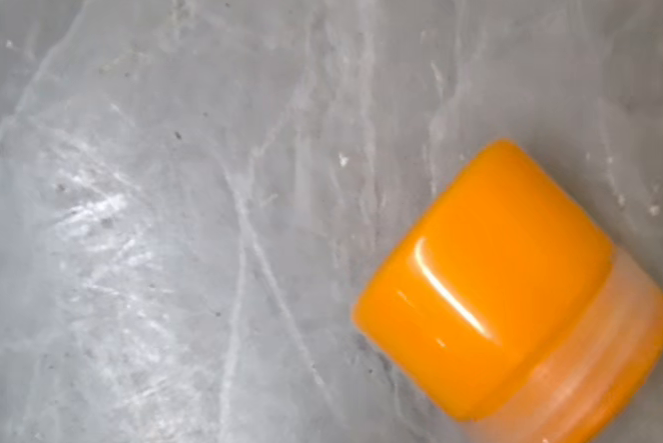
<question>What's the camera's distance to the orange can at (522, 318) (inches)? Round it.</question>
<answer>I'd say 4 in.</answer>
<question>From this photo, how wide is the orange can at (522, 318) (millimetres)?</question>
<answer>36 mm or so.</answer>
